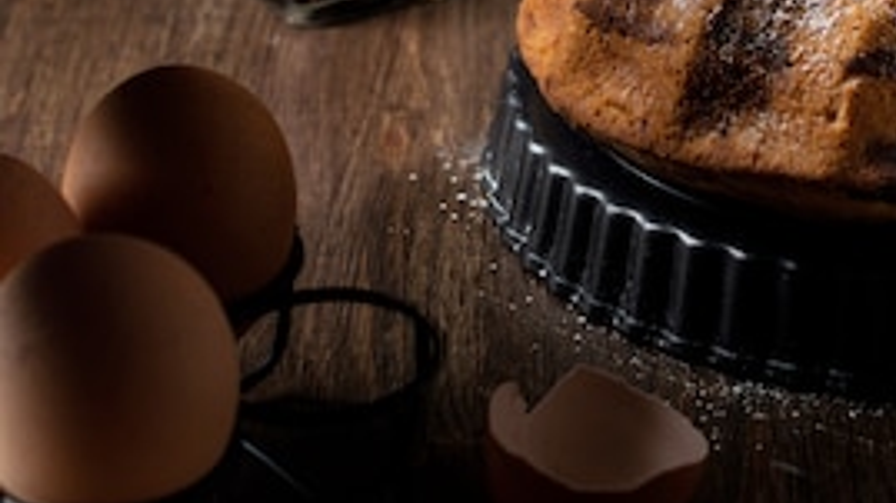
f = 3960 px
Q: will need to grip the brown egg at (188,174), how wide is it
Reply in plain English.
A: Around 0.04 metres, I'd say.
